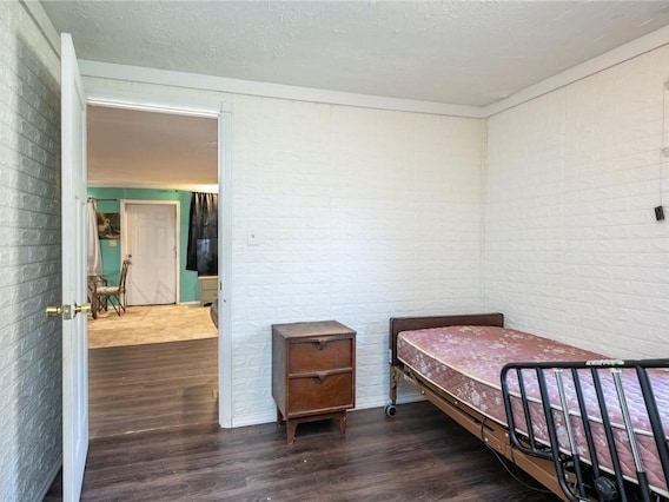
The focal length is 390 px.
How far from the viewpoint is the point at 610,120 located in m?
2.31

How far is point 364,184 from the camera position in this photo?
2.96 metres

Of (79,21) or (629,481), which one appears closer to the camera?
(629,481)

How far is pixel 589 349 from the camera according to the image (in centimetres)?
241

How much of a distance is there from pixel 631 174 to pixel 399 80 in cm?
147

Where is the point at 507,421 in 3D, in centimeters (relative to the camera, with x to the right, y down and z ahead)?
(74, 73, 171)

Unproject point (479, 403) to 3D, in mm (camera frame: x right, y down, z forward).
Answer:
(690, 726, 1889)

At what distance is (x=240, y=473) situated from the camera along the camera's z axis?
6.89 feet

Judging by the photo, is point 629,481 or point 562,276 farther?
point 562,276

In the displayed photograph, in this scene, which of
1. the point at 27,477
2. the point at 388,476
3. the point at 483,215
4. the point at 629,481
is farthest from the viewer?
the point at 483,215

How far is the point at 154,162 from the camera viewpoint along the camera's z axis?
16.5 feet

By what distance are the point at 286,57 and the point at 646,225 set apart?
218 cm

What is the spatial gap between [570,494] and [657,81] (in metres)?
2.04

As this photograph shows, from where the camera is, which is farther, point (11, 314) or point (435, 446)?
point (435, 446)

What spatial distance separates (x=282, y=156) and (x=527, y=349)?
1.99 m

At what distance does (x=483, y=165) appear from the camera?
10.7 ft

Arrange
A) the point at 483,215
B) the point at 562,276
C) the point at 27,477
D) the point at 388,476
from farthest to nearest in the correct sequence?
the point at 483,215
the point at 562,276
the point at 388,476
the point at 27,477

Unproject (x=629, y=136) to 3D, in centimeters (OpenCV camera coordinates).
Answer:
(162, -63, 222)

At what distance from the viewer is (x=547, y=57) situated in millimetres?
2337

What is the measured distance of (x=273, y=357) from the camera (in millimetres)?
2660

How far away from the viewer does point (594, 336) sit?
2.39 m

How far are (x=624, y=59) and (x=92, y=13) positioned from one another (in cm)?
277

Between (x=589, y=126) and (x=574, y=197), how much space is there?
0.43 metres
